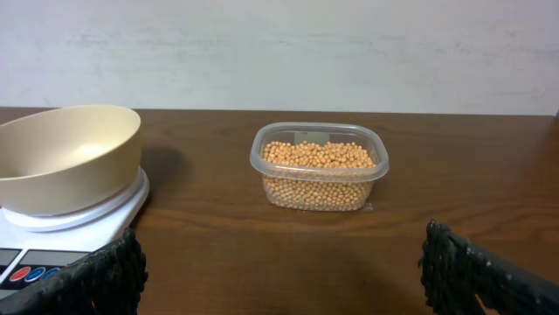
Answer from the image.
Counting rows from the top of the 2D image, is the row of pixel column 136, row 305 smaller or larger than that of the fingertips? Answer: The row number is larger for pixel column 136, row 305.
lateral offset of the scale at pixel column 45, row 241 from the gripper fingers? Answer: Around 234 mm to the left.
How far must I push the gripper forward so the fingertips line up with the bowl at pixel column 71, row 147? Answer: 270 mm.
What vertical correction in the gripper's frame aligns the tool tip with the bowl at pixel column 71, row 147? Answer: Move 73 mm down.
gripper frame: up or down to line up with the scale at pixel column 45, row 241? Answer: Go down.
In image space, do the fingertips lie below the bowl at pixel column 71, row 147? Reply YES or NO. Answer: YES.
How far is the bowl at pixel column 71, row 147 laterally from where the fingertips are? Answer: My estimate is 275 mm to the left.
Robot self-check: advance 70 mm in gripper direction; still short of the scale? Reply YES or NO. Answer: YES
